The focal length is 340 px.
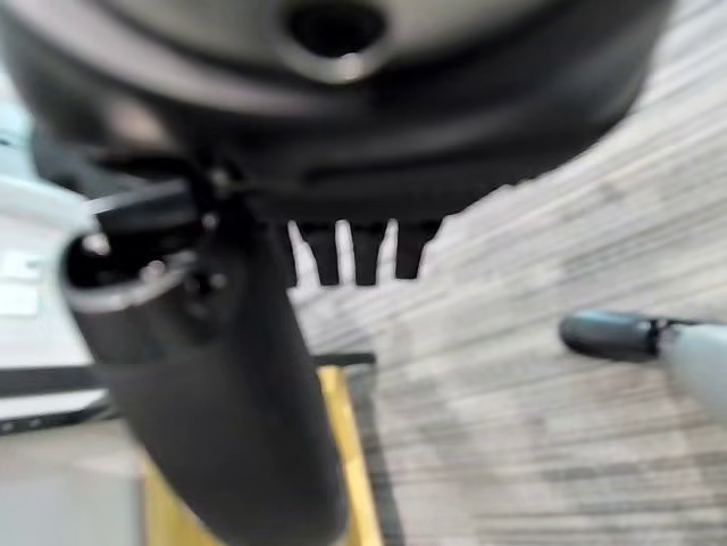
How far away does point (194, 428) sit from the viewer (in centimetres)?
6.2

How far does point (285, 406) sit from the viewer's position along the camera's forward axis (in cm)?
6.7

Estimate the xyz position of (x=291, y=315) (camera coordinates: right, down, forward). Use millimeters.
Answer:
(-15, 7, 70)

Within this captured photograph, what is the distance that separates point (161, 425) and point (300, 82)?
0.060 metres

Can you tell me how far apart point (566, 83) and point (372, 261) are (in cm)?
8.2

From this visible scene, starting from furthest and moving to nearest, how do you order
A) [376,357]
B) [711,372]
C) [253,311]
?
[376,357]
[711,372]
[253,311]

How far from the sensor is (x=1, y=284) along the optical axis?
838mm

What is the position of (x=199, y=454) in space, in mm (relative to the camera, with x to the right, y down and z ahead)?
(-31, 33, 65)

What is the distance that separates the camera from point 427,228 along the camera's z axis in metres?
0.096

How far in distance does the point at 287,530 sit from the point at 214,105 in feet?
0.296

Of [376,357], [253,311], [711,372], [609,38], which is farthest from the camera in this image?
[376,357]

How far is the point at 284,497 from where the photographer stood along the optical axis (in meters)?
0.076

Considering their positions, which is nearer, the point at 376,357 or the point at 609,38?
the point at 609,38

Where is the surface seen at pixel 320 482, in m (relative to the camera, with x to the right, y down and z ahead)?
(-0.010, 0.047, 0.080)

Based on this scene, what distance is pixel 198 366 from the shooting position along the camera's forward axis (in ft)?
0.182

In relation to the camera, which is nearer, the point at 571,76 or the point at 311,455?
the point at 571,76

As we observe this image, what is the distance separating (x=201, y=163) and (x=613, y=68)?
0.179 feet

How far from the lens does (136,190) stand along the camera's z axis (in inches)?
2.01

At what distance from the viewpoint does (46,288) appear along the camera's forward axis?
0.906 meters

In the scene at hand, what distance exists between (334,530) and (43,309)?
1144mm

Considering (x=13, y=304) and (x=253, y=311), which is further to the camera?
(x=13, y=304)

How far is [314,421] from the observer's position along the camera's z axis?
75 mm
